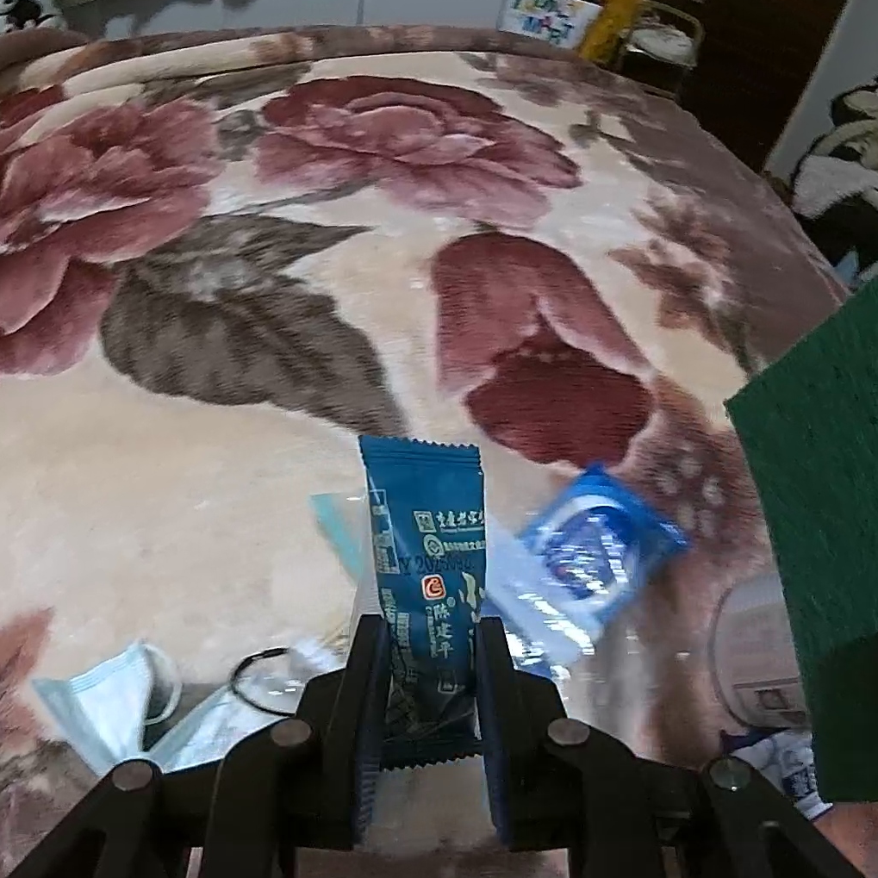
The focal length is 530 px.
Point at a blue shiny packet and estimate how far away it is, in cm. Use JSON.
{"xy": [600, 541], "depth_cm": 27.4}
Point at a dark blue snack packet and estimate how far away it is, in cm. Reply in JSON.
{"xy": [427, 513], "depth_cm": 11.8}
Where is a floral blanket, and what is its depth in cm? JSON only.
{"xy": [106, 304], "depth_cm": 37.4}
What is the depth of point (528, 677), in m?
0.10
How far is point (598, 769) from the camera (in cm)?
7.0
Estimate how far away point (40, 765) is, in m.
0.21
